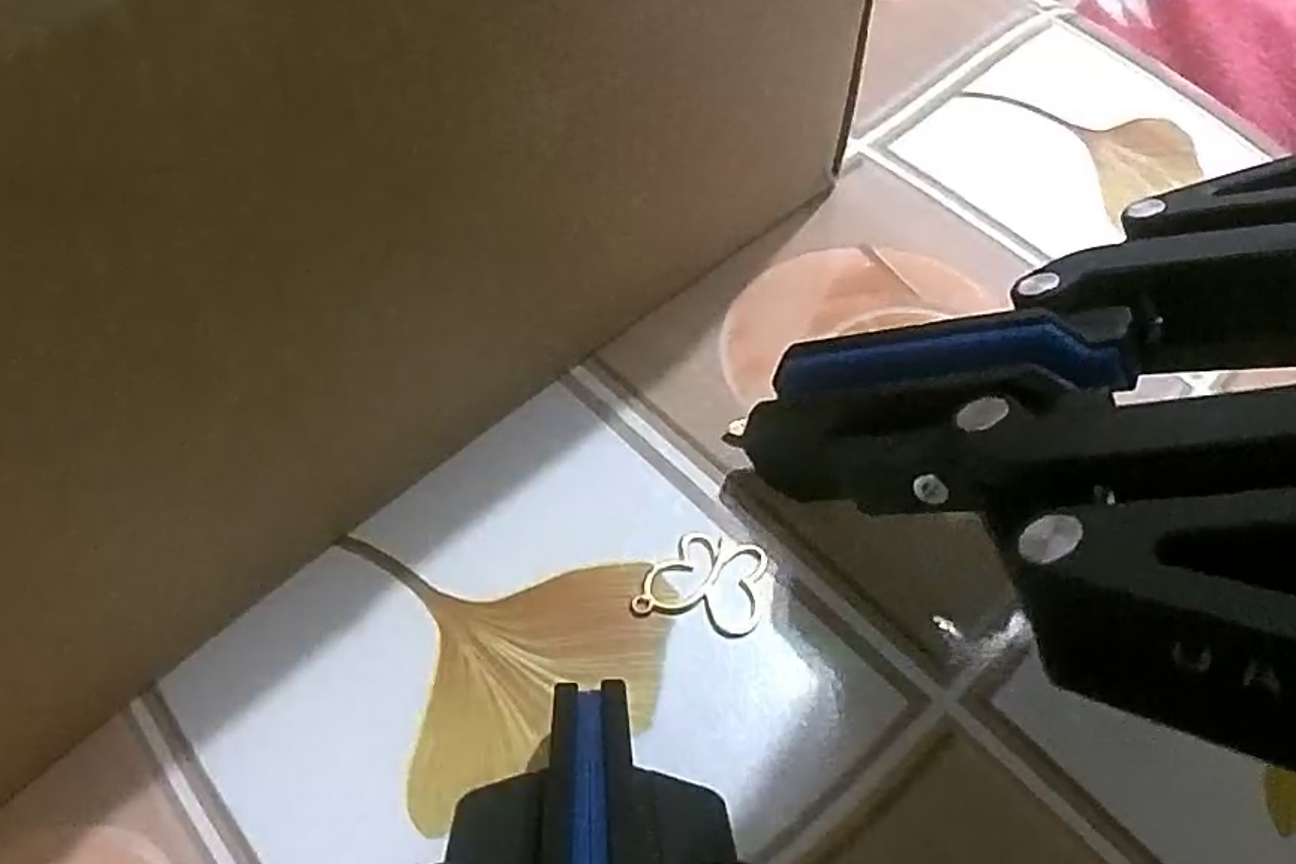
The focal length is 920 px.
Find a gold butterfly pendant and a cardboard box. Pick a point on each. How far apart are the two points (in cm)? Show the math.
Gold butterfly pendant: pixel (727, 577), depth ≈ 14.3 cm
Cardboard box: pixel (261, 90), depth ≈ 8.5 cm
Difference in the image plane ≈ 7.8 cm
Depth difference = 14.3 − 8.5 = 5.8 cm
Straight-line distance = √(difference in the image plane² + depth difference²) = √(7.8² + 5.8²) = 9.7 cm
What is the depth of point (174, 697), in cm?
13.3
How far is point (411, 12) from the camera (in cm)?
9.2
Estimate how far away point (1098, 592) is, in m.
0.08
